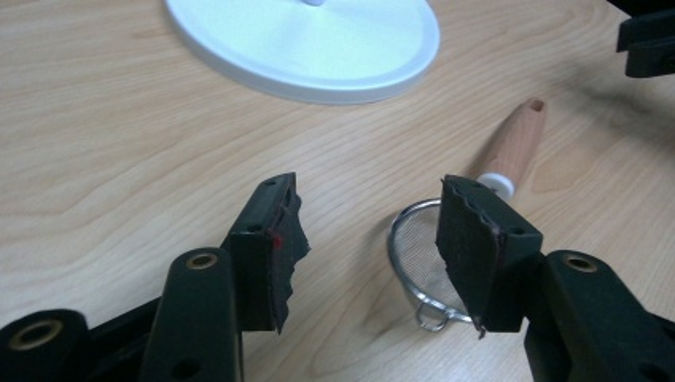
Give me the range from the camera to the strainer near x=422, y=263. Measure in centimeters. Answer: 17.0 cm, roughly.
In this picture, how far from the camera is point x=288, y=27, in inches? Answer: Point x=288, y=27 sits about 9.4 in away.
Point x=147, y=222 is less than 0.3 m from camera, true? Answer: yes
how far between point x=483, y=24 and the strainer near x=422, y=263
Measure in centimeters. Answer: Roughly 26.6 cm.
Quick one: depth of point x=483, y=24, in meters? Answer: Looks like 0.324 m.
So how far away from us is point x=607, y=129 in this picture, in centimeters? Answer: Depth: 27.3 cm.
